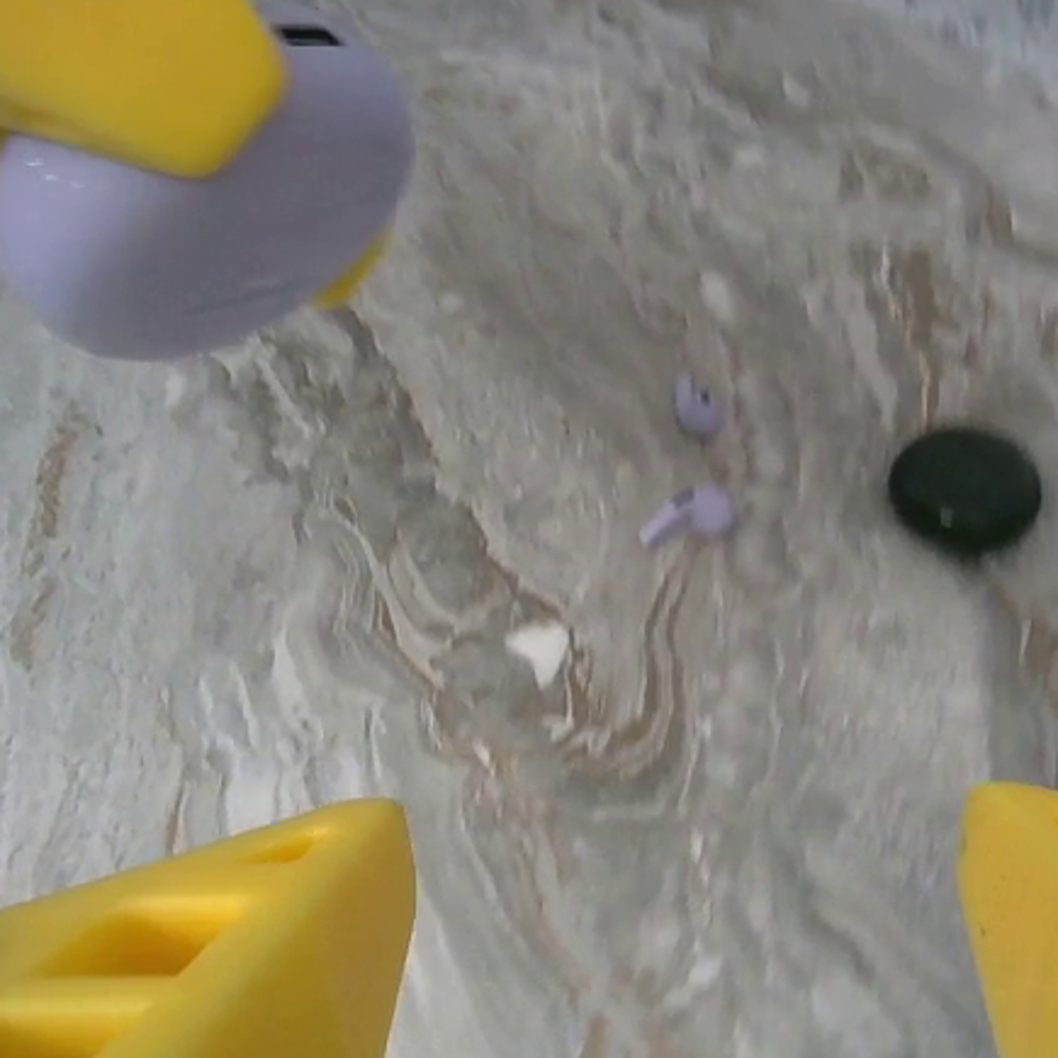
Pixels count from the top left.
Set the gripper width for the black round disc at (x=964, y=487): how wide is it in millimetres? about 48 millimetres
need distance the pale lavender round case at (x=142, y=266) to the black round disc at (x=964, y=487)
[millimetres] about 257 millimetres
Compare the depth of the pale lavender round case at (x=142, y=266) and the black round disc at (x=964, y=487); which is closer to the camera? the pale lavender round case
How much distance separates the camera from the tiny pale lavender earbud at (x=704, y=509) in millimetres? about 316 millimetres
